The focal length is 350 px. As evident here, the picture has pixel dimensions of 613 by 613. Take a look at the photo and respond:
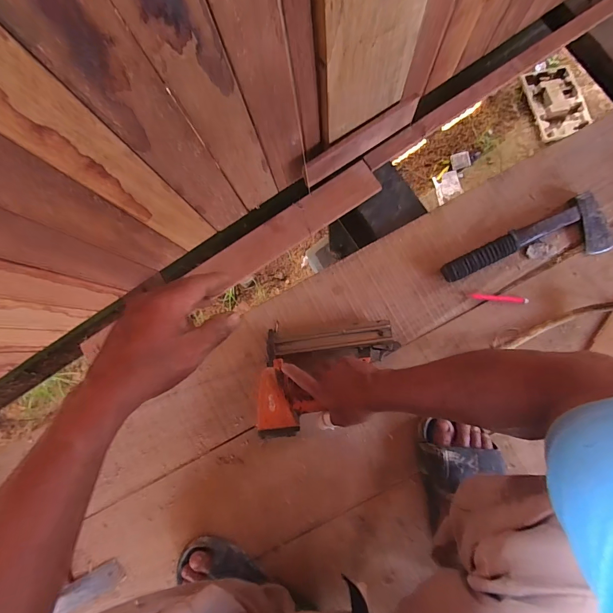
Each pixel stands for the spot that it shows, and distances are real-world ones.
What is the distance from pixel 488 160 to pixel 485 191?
98.4cm

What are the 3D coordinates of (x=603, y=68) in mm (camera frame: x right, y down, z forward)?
(542, -435, 648)

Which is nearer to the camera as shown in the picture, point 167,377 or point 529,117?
point 167,377

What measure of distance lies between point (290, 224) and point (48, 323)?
446 millimetres

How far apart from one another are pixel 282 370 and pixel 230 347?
11.3 centimetres

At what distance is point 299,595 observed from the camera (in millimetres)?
582

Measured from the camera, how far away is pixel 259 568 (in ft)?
1.894

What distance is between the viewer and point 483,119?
150.0 centimetres

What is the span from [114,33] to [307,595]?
75.9 centimetres

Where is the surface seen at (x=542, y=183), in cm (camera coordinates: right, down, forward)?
(41.2, -21.5, 62.0)

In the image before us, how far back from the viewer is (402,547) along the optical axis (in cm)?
56.9

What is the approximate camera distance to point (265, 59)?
14.75 inches

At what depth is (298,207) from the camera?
644 mm

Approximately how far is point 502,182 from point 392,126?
0.728 feet

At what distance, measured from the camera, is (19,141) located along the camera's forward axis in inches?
11.84

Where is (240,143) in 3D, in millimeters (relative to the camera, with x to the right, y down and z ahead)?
(-88, -218, 475)

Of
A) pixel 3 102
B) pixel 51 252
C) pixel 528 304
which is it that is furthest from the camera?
pixel 528 304

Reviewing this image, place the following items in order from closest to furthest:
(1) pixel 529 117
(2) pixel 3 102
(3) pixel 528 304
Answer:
(2) pixel 3 102 → (3) pixel 528 304 → (1) pixel 529 117

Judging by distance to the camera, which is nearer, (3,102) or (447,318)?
(3,102)

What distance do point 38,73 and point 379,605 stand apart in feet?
2.537

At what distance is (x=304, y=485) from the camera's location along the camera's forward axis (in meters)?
0.596

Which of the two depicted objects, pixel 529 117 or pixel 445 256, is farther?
pixel 529 117

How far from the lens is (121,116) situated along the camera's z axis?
33.5 cm
